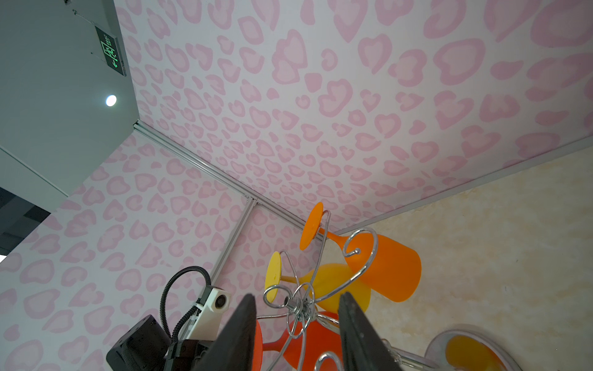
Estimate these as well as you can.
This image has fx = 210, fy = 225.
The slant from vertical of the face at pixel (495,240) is 90°.
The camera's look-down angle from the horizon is 12°.
